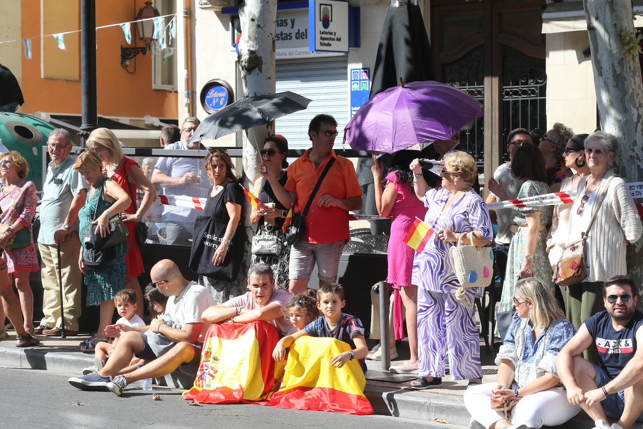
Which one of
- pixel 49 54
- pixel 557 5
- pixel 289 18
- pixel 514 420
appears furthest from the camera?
pixel 49 54

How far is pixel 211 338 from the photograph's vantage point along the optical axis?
1496cm

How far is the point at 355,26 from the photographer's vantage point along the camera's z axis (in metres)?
29.1

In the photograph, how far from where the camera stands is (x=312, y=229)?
620 inches

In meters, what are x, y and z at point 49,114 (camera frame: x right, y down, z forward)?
(-6.84, -2.53, 47.84)

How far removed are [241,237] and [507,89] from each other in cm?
1084

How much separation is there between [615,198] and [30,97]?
3535 cm

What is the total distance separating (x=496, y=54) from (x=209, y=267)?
36.7 ft

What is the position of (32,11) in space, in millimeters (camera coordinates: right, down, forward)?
(-7162, -5025, 47187)

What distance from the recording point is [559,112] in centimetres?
2522

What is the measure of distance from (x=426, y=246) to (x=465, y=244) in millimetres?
470

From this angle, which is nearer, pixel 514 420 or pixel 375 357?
pixel 514 420

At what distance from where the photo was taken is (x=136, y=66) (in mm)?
53312

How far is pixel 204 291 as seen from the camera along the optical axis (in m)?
15.4

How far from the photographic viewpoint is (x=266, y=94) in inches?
655

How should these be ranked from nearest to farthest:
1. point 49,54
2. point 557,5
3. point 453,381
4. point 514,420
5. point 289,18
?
point 514,420, point 453,381, point 557,5, point 289,18, point 49,54

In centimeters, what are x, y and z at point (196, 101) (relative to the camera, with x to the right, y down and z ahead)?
(-221, -200, 3359)

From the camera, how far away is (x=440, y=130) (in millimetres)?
14758

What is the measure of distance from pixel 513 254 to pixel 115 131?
34478 millimetres

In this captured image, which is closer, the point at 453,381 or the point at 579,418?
the point at 579,418

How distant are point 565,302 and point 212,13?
18.0 metres

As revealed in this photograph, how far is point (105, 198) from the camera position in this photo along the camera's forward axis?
17.6m
